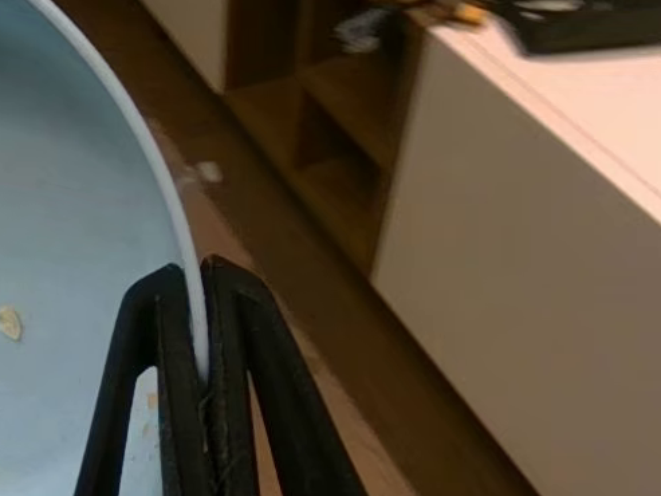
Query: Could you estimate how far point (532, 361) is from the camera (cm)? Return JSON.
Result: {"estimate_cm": 80.3}
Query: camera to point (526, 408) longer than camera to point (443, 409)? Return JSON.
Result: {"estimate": false}
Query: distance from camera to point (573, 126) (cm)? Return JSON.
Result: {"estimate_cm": 69.9}
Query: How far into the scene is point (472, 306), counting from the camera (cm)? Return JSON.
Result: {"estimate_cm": 86.1}
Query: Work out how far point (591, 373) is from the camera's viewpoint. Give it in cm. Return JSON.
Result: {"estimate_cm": 74.2}
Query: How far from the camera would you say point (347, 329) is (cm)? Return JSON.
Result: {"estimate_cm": 108.7}
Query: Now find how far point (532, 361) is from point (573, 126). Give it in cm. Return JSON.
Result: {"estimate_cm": 21.4}
